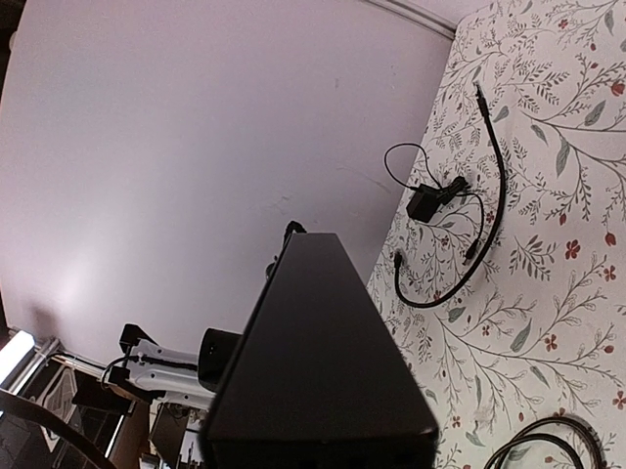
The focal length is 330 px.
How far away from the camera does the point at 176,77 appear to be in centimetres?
54.7

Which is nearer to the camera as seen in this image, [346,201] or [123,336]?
[123,336]

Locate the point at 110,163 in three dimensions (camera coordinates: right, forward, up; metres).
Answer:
(-0.417, 0.583, 0.141)

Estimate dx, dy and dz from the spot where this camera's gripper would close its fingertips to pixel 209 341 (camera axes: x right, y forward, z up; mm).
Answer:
(-101, 204, -51)

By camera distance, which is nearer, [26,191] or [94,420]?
[26,191]

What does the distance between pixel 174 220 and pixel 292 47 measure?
0.411 meters

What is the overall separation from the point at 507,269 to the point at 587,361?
0.442ft

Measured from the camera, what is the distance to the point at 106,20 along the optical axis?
1.579 ft

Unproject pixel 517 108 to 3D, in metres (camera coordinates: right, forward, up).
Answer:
(0.239, 0.324, 0.146)

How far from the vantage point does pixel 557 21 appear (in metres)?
0.259

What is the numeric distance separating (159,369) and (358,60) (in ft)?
2.001

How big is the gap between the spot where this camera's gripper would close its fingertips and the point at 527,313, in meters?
0.251

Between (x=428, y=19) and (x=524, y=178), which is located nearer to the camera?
(x=524, y=178)

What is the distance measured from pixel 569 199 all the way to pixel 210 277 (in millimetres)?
652

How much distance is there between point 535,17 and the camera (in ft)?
0.971

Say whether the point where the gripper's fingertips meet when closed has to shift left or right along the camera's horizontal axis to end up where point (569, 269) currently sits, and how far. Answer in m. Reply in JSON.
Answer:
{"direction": "right", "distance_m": 0.210}

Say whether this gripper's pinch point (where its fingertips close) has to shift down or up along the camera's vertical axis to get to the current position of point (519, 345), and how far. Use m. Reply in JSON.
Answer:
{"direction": "down", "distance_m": 0.050}

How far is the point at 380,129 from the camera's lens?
62.2 cm

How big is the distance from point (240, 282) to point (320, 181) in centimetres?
27.5

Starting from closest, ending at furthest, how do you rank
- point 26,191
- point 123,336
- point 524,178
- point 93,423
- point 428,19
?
1. point 524,178
2. point 123,336
3. point 428,19
4. point 26,191
5. point 93,423

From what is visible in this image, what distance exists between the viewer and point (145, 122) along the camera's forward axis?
567 millimetres

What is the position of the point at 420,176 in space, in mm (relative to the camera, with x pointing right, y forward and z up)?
(182, 551, 97)

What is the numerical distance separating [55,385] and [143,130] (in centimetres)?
373.4

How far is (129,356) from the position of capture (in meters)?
0.377

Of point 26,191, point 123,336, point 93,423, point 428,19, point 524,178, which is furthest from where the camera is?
point 93,423

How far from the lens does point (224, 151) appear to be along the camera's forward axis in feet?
1.991

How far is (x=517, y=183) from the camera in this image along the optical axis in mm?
308
